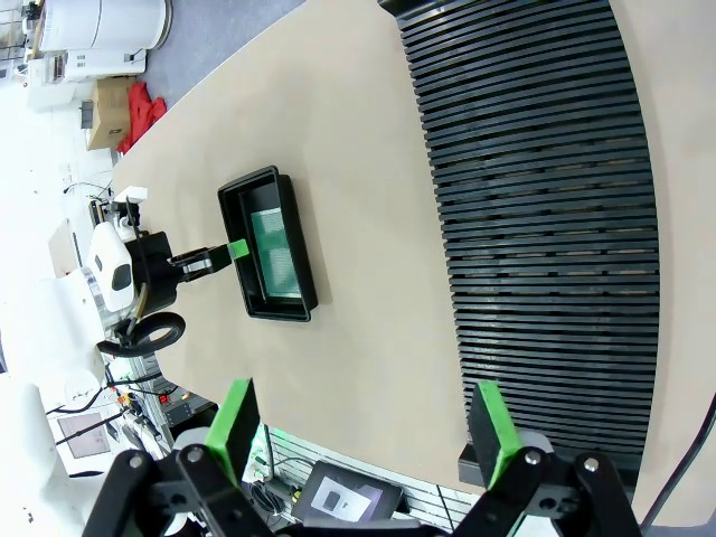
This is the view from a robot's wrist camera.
The surface at (261, 91) is at a depth of 0.463 m.
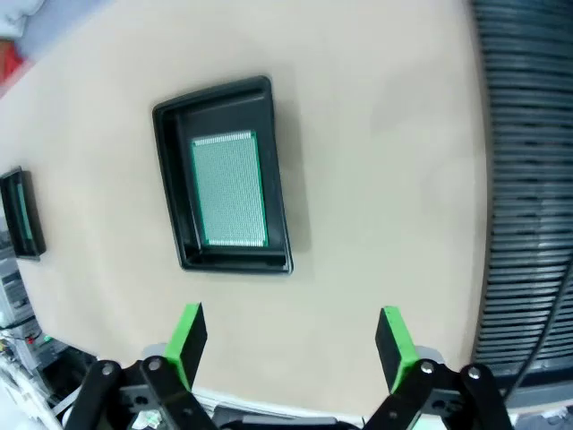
The surface at (483, 135) is at a depth of 0.241 m.
